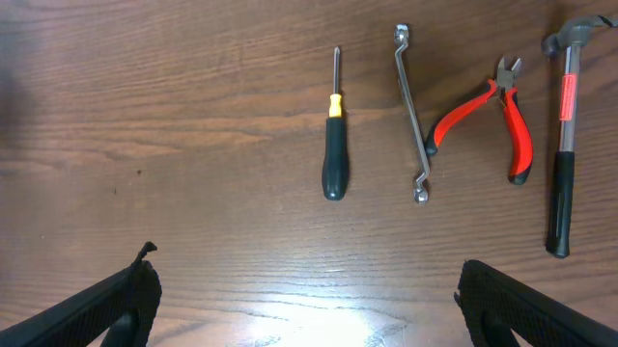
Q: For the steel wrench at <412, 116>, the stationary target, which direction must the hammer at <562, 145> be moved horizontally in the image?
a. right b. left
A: b.
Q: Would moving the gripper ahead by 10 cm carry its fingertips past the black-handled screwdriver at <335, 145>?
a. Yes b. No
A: b.
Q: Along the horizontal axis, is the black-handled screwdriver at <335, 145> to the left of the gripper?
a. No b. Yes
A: a.
